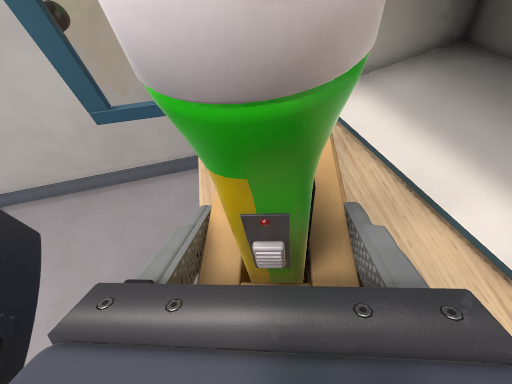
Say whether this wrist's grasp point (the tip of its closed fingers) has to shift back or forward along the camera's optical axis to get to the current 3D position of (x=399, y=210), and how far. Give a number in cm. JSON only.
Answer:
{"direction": "forward", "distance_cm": 6.0}

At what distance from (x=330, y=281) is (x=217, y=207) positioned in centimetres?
7.7

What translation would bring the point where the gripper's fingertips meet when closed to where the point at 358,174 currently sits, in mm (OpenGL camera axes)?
(89, 34, -90)

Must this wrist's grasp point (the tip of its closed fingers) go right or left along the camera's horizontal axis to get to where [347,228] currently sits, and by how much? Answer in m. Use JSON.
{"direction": "right", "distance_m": 0.036}

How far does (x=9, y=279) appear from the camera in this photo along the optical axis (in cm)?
27.6

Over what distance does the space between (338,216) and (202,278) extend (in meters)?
0.08

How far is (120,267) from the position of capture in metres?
1.22

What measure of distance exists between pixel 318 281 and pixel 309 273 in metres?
0.01

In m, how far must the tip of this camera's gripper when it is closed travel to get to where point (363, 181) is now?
0.13

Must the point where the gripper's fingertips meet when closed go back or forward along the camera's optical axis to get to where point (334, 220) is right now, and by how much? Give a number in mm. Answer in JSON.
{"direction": "back", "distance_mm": 22}

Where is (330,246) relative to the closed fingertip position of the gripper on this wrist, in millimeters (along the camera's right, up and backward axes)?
(26, -12, 31)

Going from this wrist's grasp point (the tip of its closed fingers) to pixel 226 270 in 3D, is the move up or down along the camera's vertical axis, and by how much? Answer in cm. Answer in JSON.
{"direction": "down", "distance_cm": 2.4}

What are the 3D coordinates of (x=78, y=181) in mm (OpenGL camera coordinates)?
(-1056, 62, -1495)

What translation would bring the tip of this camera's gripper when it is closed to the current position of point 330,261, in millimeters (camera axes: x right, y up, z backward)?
(24, -19, 36)

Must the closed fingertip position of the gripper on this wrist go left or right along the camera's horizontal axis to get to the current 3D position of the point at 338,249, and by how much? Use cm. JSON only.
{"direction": "right", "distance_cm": 2.9}

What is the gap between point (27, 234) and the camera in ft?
1.10

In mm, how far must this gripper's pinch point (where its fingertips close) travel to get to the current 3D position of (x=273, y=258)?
74

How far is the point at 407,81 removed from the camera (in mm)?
315

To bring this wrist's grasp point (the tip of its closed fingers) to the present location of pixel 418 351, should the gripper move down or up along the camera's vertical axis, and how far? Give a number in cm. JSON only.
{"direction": "down", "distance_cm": 1.7}

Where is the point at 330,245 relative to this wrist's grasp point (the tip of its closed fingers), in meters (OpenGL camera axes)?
(0.026, -0.012, 0.031)
